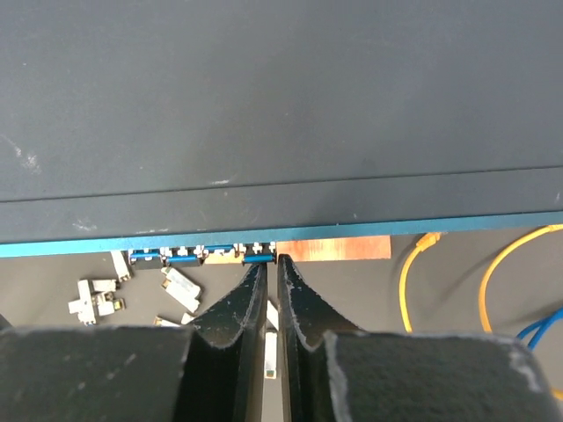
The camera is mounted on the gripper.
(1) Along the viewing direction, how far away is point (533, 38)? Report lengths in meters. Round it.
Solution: 0.12 m.
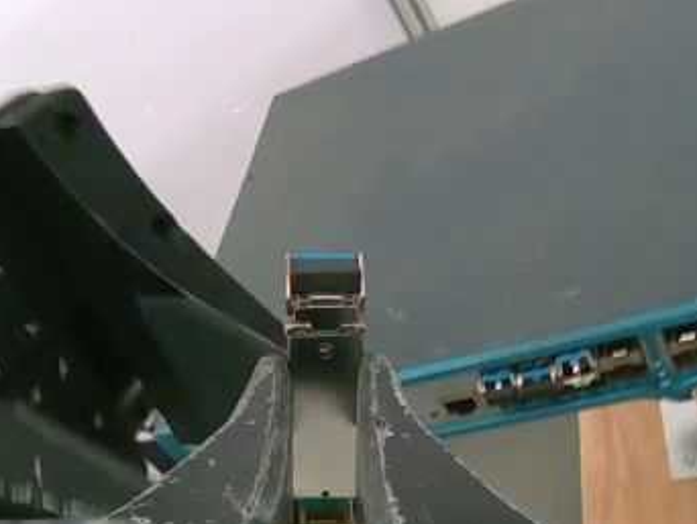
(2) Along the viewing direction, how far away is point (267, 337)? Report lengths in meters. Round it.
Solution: 0.18 m.
